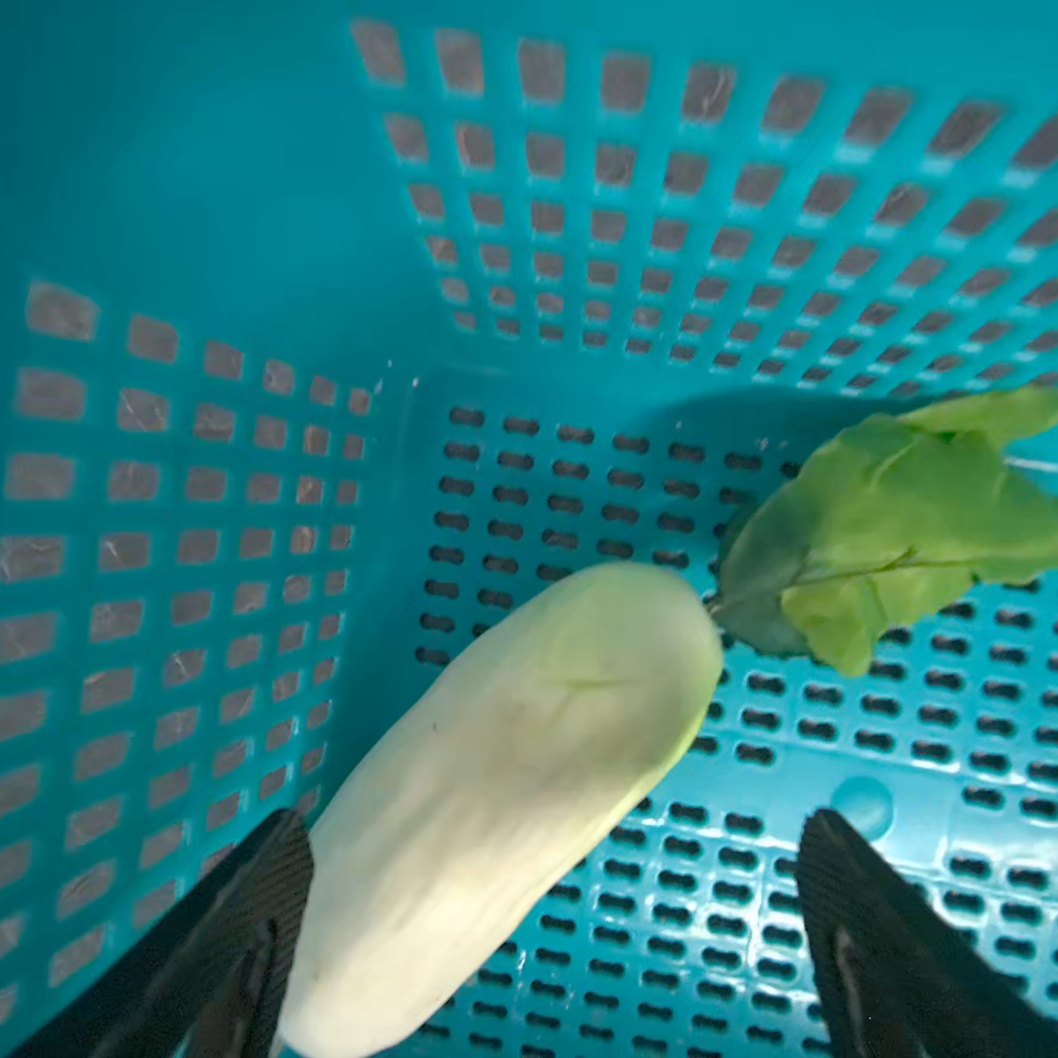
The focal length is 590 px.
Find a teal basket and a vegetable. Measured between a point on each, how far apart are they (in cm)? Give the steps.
Teal basket: at (284, 324), depth: about 11.8 cm
Vegetable: at (560, 718), depth: about 11.8 cm
Difference in the image plane: about 9.2 cm
Depth difference = 11.8 - 11.8 = 0.0 cm
Distance = sqrt(difference in the image plane^2 + depth difference^2) = sqrt(9.2^2 + 0.0^2) = 9.2 cm
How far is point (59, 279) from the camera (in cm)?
8.0
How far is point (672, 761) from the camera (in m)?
0.125
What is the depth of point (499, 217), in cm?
10.6
